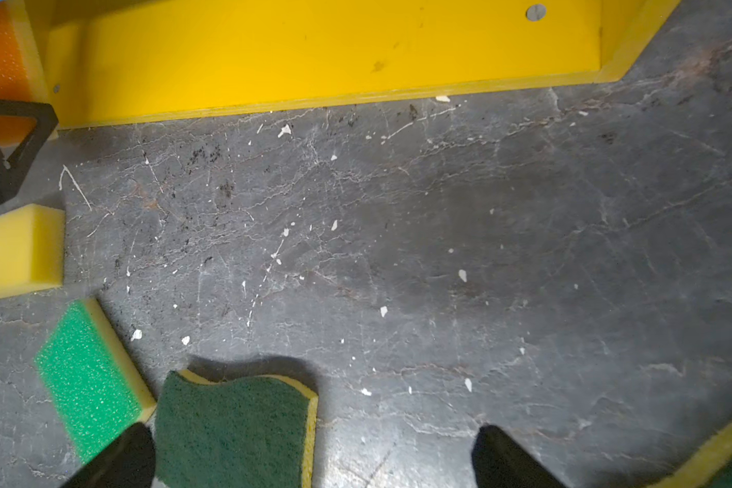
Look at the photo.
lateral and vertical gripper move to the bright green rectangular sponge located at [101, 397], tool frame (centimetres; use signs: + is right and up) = [-16, -13]
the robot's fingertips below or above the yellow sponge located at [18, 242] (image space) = below
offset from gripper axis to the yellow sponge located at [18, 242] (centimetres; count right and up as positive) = [-27, -6]
